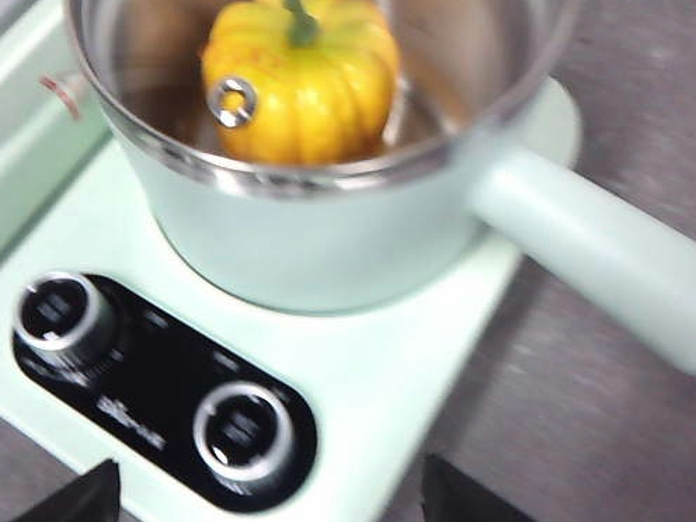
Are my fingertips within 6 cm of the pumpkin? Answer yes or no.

no

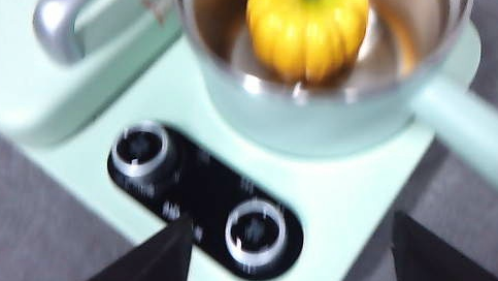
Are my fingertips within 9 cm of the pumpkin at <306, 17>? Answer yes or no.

no

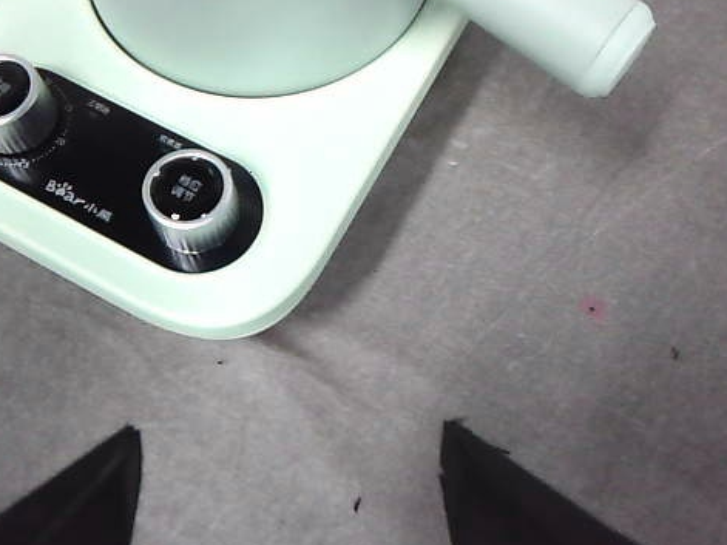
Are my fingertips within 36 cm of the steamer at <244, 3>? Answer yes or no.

yes

